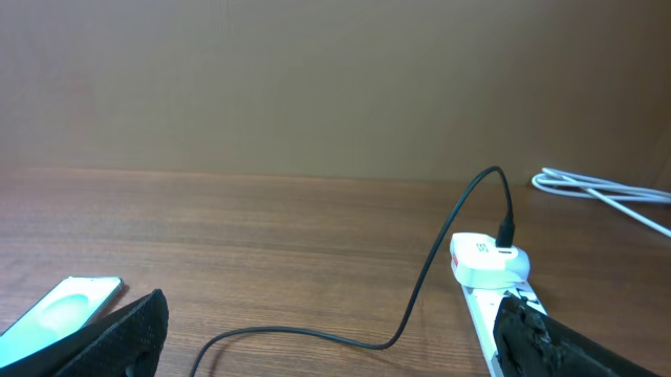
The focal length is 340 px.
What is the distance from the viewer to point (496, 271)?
324mm

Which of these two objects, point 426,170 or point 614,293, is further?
point 426,170

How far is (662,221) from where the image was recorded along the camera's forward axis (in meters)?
0.51

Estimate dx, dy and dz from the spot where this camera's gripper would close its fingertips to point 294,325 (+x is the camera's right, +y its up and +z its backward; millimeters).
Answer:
(-36, -97, -231)

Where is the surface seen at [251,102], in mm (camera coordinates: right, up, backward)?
(-143, 151, -598)

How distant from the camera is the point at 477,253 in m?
0.34

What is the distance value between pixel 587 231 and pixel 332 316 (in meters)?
0.40

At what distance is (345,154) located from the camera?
0.63 m

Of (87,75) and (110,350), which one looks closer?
(110,350)

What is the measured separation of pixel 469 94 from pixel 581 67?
0.17 meters

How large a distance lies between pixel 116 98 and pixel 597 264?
788 millimetres

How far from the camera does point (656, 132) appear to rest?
56.6cm

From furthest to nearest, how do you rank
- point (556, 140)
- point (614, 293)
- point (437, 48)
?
point (556, 140) > point (437, 48) > point (614, 293)

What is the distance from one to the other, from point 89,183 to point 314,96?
44.0cm

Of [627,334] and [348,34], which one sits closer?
[627,334]

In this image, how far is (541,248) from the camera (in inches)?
17.36

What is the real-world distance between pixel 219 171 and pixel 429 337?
1.632 feet

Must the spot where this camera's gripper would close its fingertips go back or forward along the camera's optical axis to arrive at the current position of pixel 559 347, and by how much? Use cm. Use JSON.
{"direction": "back", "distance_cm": 2.6}

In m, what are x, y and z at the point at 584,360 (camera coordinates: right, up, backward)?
(0.047, -0.032, -0.063)

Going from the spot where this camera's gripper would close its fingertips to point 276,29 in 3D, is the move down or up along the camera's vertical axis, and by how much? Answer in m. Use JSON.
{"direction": "up", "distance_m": 0.288}

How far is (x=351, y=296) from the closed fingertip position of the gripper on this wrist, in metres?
0.28

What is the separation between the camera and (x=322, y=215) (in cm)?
51.8

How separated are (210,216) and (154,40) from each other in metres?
0.32

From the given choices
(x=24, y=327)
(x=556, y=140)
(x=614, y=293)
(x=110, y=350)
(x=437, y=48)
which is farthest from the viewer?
(x=556, y=140)

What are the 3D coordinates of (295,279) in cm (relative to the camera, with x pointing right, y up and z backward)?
(-4.2, -10.4, -38.6)

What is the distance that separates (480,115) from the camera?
0.58 meters

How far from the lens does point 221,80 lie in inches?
23.04
